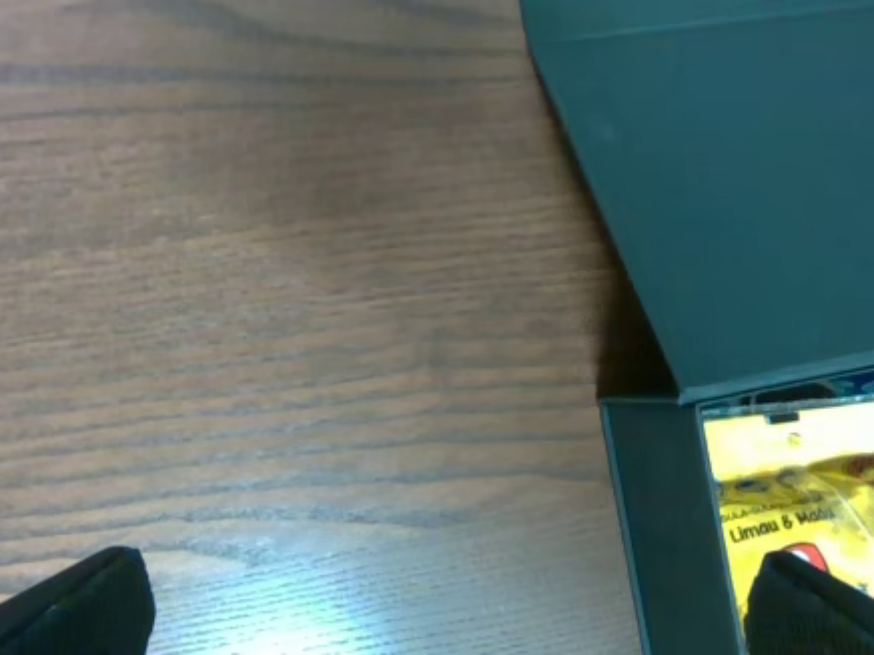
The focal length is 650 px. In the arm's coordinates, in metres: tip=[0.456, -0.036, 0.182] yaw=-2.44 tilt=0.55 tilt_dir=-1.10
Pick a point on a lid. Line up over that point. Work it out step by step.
Lid: pixel (836, 201)
Spot straight below the gripper: (382, 464)
Error right in the picture ≈ 0.173 m
Error up in the picture ≈ 0.106 m
Picture right, in the arm's axes = (cos(yaw), sin(yaw)) = (cos(-2.44), sin(-2.44)) = (-0.764, -0.645)
Picture up, in the arm's axes = (-sin(yaw), cos(yaw)) = (0.645, -0.764)
Move = error right × picture right + error up × picture up = 0.173 × (-0.764, -0.645) + 0.106 × (0.645, -0.764) = (-0.064, -0.193) m
New position = tip + move = (0.456, -0.036) + (-0.064, -0.193) = (0.392, -0.229) m
Distance to move = √((-0.064)² + (-0.193)²) = 0.203 m
Lined up before the move (within 0.02 m)? 0.203 ≥ 0.02, so no
